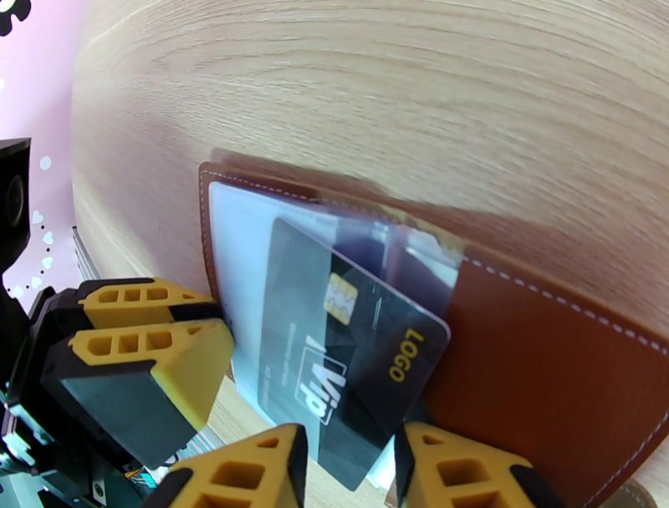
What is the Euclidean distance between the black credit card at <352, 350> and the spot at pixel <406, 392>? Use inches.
Around 0.7in.
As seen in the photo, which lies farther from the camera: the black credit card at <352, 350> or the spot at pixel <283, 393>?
The spot at pixel <283, 393> is the farther one.
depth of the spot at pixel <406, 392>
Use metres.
Approximately 0.080m.
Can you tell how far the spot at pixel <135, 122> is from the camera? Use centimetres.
Maybe 16.6cm.
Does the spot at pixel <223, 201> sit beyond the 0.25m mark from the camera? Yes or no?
No.
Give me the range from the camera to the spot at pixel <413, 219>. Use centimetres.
Estimated at 8.1cm.
